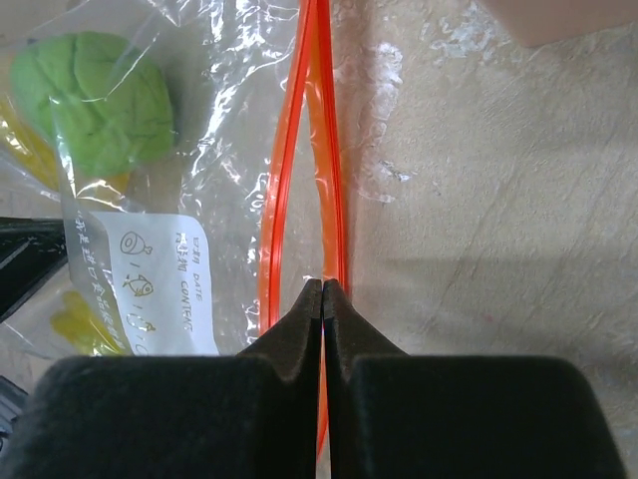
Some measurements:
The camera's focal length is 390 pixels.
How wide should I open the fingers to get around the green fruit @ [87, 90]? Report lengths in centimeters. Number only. 6.5
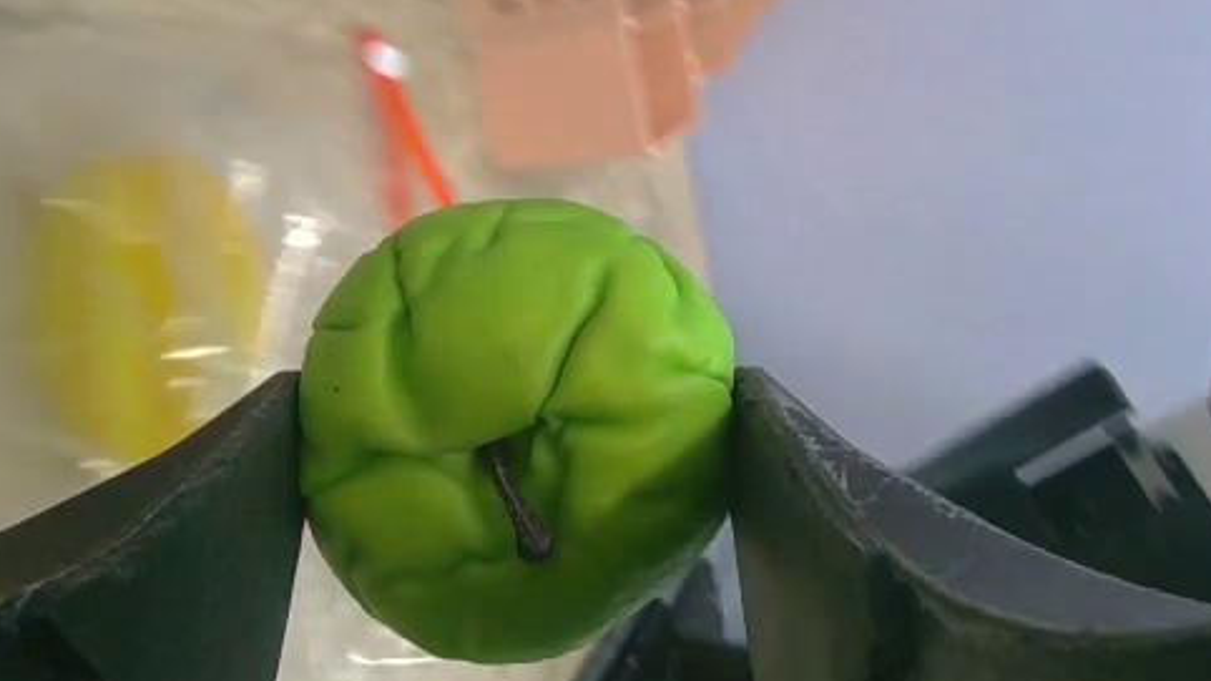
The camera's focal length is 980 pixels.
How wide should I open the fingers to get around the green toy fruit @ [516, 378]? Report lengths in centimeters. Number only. 5.7
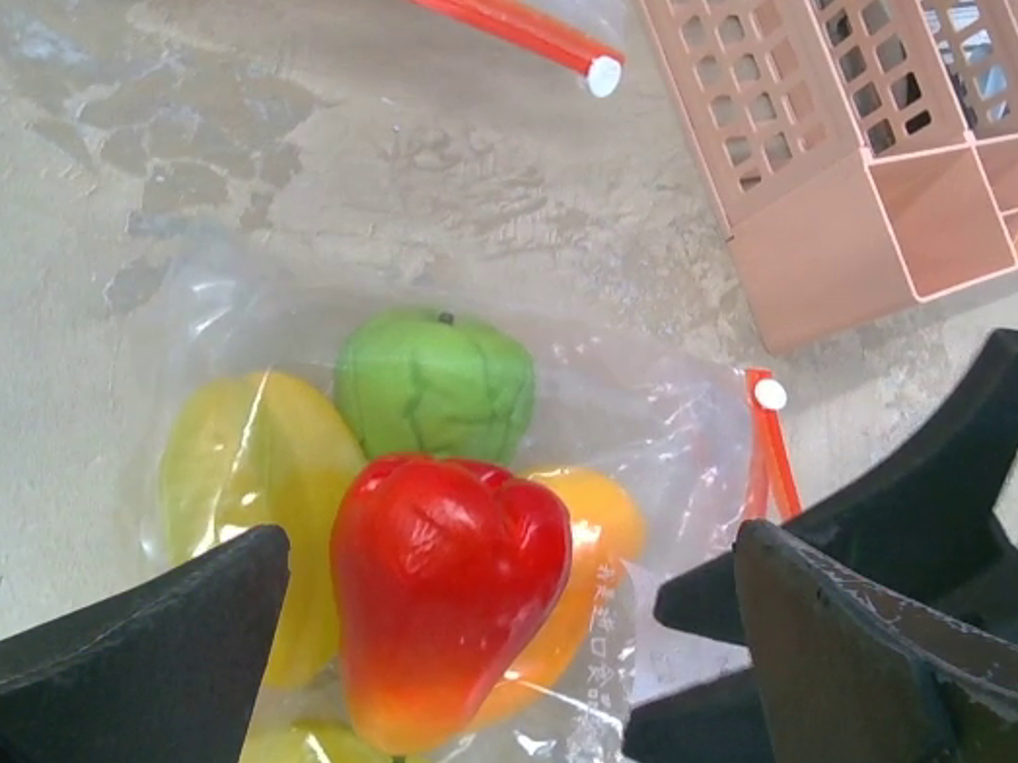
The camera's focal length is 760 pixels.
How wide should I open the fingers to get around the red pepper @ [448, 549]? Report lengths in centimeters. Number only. 5.6
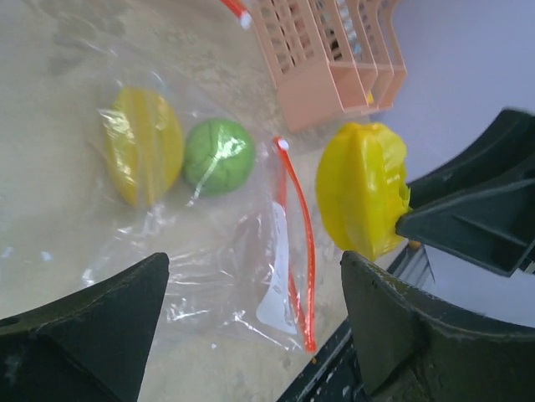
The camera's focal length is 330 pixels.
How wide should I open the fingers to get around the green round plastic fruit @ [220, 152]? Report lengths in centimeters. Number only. 6.5
